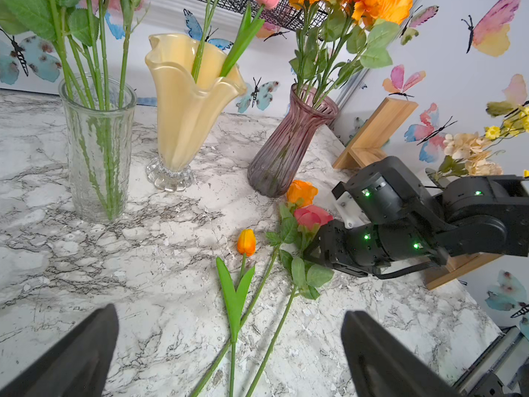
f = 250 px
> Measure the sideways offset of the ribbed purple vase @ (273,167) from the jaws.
Right by 93 millimeters
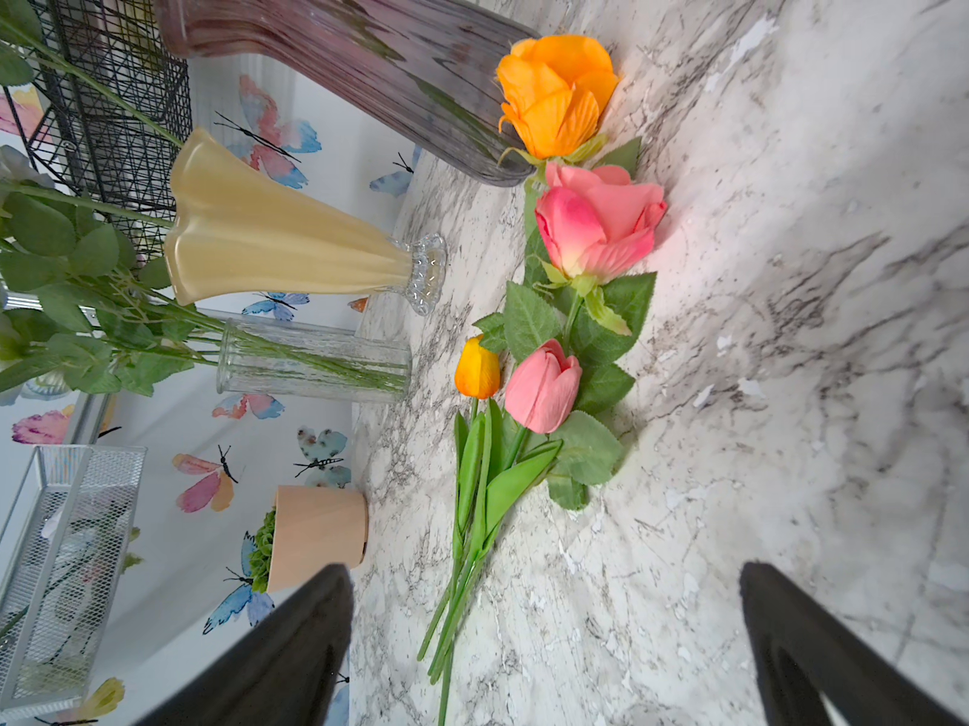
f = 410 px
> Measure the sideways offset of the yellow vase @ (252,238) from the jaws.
Left by 244 millimeters
